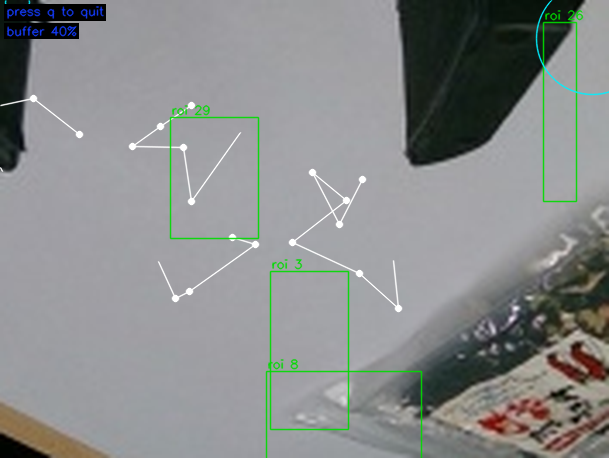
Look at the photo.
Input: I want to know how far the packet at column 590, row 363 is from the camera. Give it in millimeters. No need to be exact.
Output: Approximately 396 mm
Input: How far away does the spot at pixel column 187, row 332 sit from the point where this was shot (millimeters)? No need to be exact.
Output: Approximately 421 mm
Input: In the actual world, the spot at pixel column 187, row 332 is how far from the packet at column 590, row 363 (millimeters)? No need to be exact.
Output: Approximately 213 mm
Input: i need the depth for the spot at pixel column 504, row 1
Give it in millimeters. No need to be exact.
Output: Approximately 67 mm
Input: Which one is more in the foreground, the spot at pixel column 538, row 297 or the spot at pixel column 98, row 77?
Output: The spot at pixel column 98, row 77
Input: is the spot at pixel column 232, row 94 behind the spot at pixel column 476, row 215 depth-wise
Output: No
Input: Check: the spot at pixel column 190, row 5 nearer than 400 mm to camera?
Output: Yes
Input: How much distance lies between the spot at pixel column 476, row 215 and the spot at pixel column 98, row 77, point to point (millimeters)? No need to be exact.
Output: Approximately 176 mm
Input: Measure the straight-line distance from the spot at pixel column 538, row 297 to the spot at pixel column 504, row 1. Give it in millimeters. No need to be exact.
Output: Approximately 321 mm
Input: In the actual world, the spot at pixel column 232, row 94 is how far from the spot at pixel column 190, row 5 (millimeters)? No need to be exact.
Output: Approximately 43 mm
